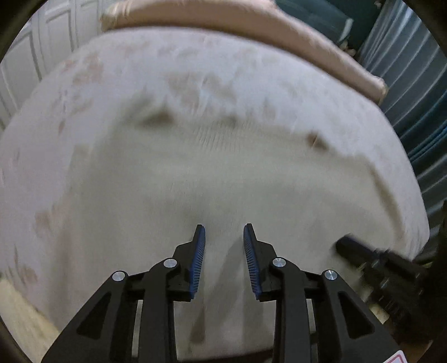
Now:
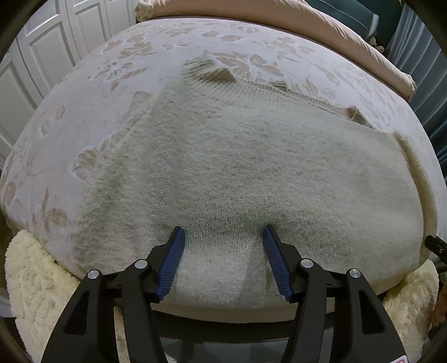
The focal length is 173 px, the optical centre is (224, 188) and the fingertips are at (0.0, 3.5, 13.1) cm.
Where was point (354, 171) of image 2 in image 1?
[309, 216]
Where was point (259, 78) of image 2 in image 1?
[209, 105]
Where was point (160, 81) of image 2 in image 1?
[102, 124]
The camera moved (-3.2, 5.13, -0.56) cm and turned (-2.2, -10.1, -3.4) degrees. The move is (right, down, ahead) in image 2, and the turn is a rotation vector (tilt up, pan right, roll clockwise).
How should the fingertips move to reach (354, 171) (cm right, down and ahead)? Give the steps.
In image 1: (309, 216)
Lens distortion: too large to triangulate
Estimated depth ≈ 15.0 cm
Right of the camera ≈ 14.2 cm
Down from the camera ≈ -1.9 cm
From the fingertips = (right, down, depth) − fingertips = (14.2, -1.9, 15.0) − (0.0, 3.5, 13.1) = (14.2, -5.4, 1.9) cm
Between the fingers? no
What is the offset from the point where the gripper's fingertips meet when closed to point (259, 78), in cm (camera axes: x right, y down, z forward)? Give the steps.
In image 1: (209, 105)
Lens distortion: too large to triangulate
Estimated depth ≈ 24.3 cm
Right of the camera ≈ 5.8 cm
Down from the camera ≈ -18.6 cm
From the fingertips = (right, down, depth) − fingertips = (5.8, -18.6, 24.3) − (0.0, 3.5, 13.1) = (5.8, -22.1, 11.2) cm
Between the fingers? no
